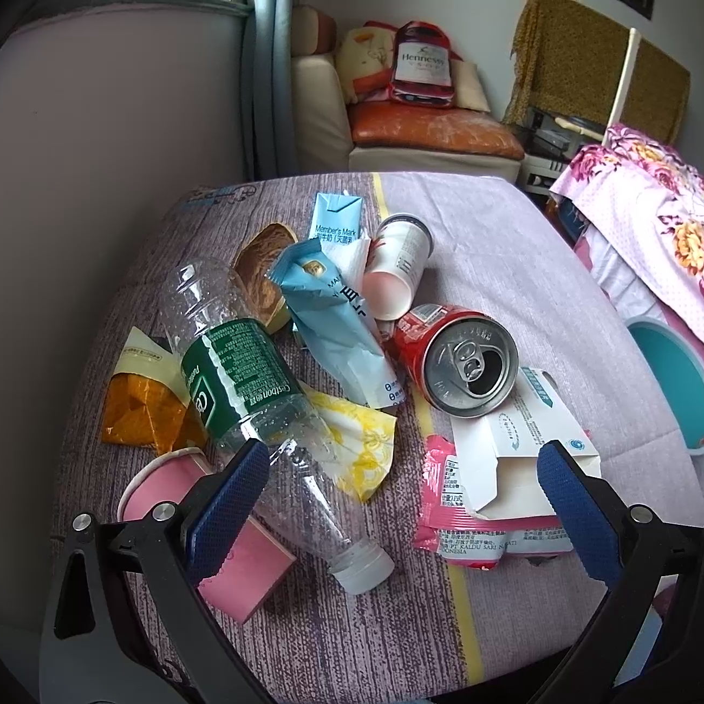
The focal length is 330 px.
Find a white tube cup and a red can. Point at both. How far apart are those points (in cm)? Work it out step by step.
White tube cup: at (397, 265), depth ≈ 23.4 cm
Red can: at (453, 357), depth ≈ 16.4 cm
Gap across the image ≈ 7.1 cm
Depth gap = 23.4 - 16.4 = 7.0 cm
Total distance = √(gap across the image² + depth gap²) = √(7.1² + 7.0²) = 10.0 cm
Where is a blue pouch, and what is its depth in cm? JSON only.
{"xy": [334, 320], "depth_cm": 18.4}
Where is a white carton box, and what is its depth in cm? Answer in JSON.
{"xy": [523, 449], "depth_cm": 15.0}
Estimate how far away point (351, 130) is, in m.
0.944
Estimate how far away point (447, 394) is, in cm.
16.9
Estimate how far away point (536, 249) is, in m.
0.384
